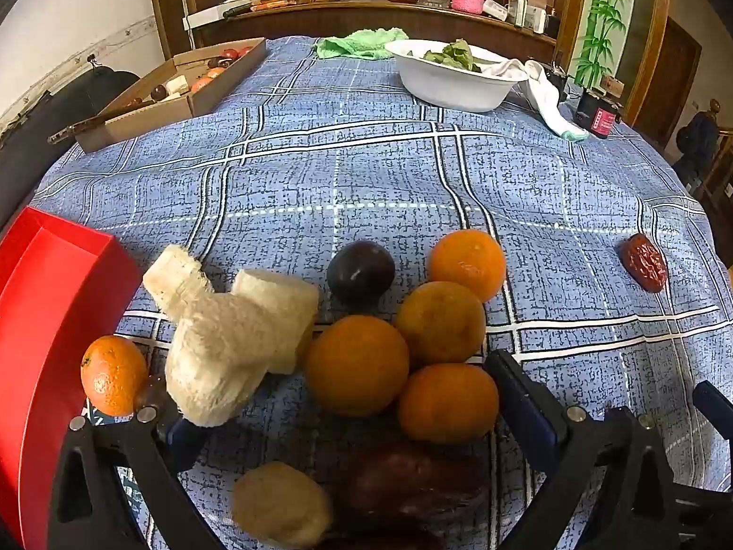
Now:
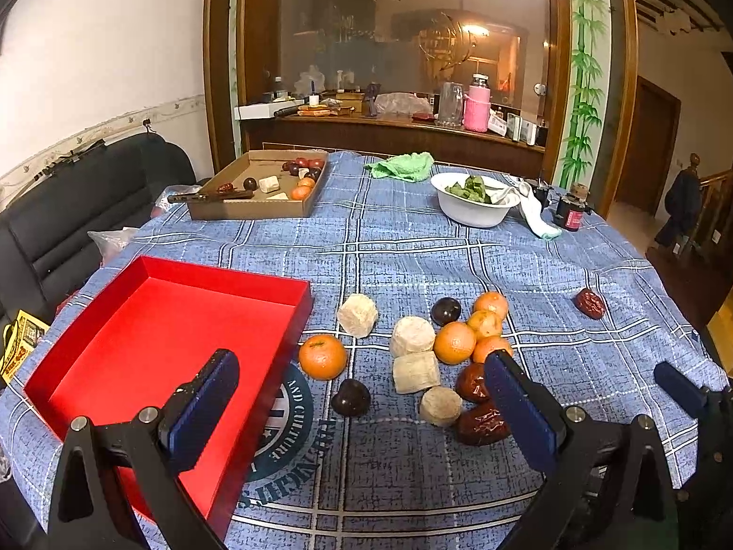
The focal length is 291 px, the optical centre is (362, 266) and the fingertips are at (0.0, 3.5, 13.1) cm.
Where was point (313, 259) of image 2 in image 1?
[166, 181]
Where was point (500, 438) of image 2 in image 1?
out of view
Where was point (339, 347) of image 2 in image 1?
[125, 361]
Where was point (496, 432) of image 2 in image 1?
out of view
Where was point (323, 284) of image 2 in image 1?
[174, 220]
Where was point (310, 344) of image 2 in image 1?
[82, 362]
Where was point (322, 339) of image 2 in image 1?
[91, 353]
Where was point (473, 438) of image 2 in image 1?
out of view
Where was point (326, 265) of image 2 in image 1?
[181, 187]
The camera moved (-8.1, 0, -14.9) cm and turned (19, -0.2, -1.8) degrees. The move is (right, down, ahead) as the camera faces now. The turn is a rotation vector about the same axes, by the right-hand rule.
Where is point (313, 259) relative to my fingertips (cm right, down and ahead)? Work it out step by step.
Match in image 1: (166, 181)
Lens distortion: too large to triangulate
Estimated depth ~ 32.5 cm
Right of the camera = (x - centre x) * depth / focal length = (313 - 362) * 32.5 / 291 = -5.5 cm
Down from the camera = (y - centre y) * depth / focal length = (259 - 266) * 32.5 / 291 = -0.8 cm
Offset = (right, down, depth) - fingertips = (-5.5, -0.8, 32.5) - (0.0, 3.5, 13.1) = (-5.5, -4.3, 19.4) cm
Is that point where the fingertips would close? no
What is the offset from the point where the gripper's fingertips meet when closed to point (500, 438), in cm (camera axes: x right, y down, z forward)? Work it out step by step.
Match in image 1: out of view, so can't triangulate
Estimated depth ~ 15.3 cm
Right of the camera ~ 9.2 cm
Down from the camera ~ 11.4 cm
Offset = (right, down, depth) - fingertips = (9.2, 11.4, 15.3) - (0.0, 3.5, 13.1) = (9.2, 7.9, 2.2) cm
Is that point where the fingertips would close? no
